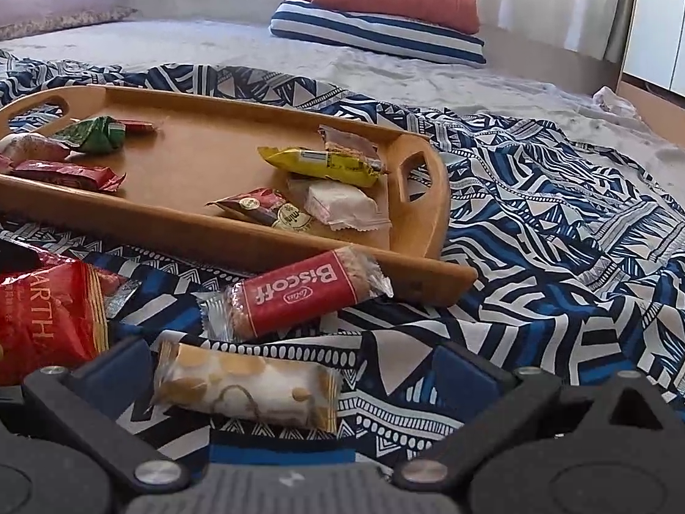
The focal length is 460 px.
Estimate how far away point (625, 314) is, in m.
0.201
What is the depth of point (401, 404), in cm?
16.6
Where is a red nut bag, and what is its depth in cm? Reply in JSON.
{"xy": [24, 326], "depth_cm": 13.7}
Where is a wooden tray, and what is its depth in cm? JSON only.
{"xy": [201, 240], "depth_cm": 23.0}
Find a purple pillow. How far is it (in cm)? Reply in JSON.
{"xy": [36, 14], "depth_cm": 117.2}
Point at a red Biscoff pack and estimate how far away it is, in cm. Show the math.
Location: (299, 295)
Edges: (204, 325), (380, 266)
Span in pixels = √((380 - 204)² + (325 - 266)²) = 186 px
True span ≈ 8.3 cm
Depth = focal length × true span / span in pixels = 460 × 8.3 / 186 = 20.5 cm
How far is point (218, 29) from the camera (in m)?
1.243
